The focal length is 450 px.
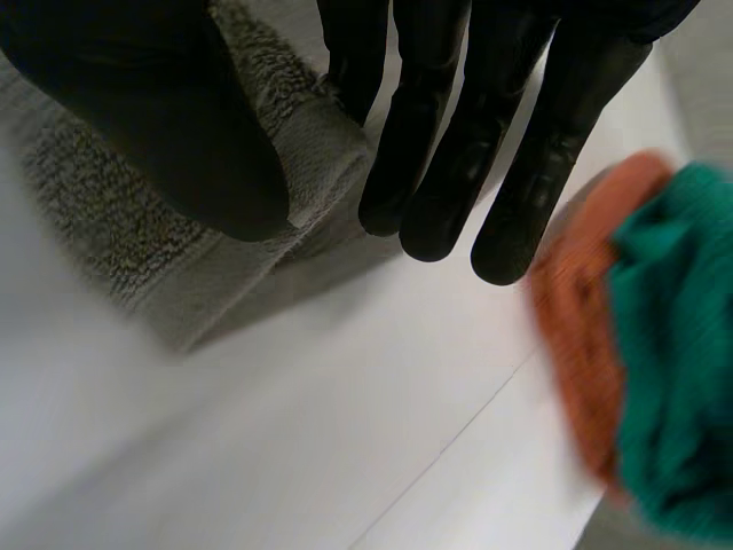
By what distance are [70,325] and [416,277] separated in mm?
152

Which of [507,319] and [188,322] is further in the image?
[507,319]

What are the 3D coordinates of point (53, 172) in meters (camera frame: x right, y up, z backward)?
(-0.099, 0.032, -0.143)

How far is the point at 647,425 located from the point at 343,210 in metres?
0.200

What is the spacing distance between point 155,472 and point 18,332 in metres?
0.066

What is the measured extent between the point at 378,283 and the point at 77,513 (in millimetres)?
145

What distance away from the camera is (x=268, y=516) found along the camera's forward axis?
182 mm

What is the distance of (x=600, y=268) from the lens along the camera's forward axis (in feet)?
0.795

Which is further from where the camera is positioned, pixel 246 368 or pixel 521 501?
pixel 521 501

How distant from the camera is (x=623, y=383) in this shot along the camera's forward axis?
249mm

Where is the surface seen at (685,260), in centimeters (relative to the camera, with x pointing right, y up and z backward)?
(15.2, 0.5, -21.1)

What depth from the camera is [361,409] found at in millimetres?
209

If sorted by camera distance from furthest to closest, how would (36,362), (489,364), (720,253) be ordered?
1. (489,364)
2. (720,253)
3. (36,362)

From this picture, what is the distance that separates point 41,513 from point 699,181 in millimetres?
367

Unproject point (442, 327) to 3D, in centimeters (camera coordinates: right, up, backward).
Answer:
(4.3, -3.0, -24.3)

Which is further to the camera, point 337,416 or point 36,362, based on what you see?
point 337,416

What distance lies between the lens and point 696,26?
51.6 centimetres

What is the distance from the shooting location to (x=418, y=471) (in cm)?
22.3

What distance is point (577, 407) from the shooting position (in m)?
0.287

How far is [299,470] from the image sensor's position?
7.48 inches

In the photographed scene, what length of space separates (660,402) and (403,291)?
0.484ft

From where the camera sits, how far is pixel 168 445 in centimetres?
16.4

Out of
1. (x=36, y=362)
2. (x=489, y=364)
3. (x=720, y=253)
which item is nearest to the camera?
(x=36, y=362)
